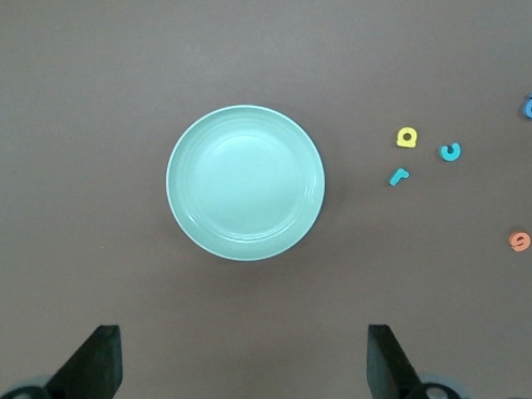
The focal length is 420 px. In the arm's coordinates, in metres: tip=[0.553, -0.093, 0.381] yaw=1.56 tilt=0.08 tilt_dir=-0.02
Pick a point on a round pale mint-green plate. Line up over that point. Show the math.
Round pale mint-green plate: pixel (244, 183)
Spot straight below the gripper: (264, 173)
Error right in the image ≈ -0.026 m
Error up in the image ≈ -0.013 m
Image right, in the arm's axes = (cos(yaw), sin(yaw)) = (cos(1.56), sin(1.56)) = (0.011, 1.000)
Image up, in the arm's axes = (-sin(yaw), cos(yaw)) = (-1.000, 0.011)
Move = error right × image right + error up × image up = -0.026 × (0.011, 1.000) + (-0.013) × (-1.000, 0.011) = (0.013, -0.026) m
New position = tip + move = (0.553, -0.093) + (0.013, -0.026) = (0.566, -0.119) m
Length of the move = √(0.013² + (-0.026)²) = 0.029 m
Lined up to begin with (within 0.02 m)? 0.029 ≥ 0.02, so no
